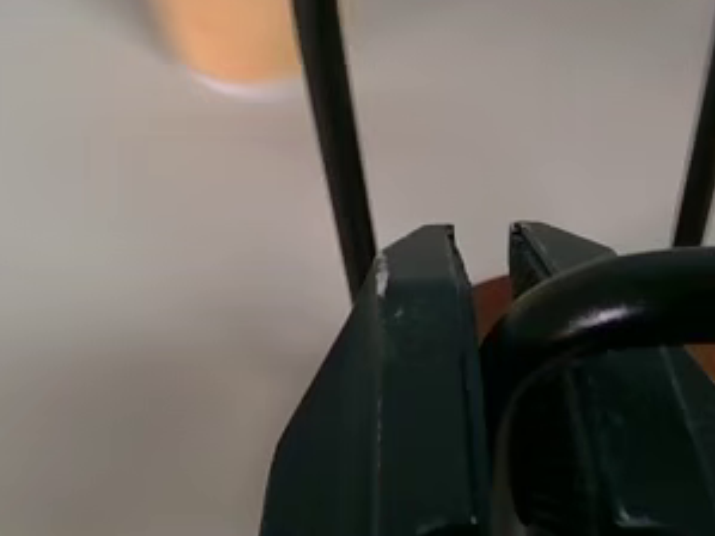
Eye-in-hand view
In this photo, of the spot at pixel (457, 307) and the spot at pixel (173, 41), the one closer to the camera is the spot at pixel (457, 307).
The camera is separated from the spot at pixel (544, 242) by 0.086 m.
From the look of it, the spot at pixel (675, 376) is 0.069 m from the camera.
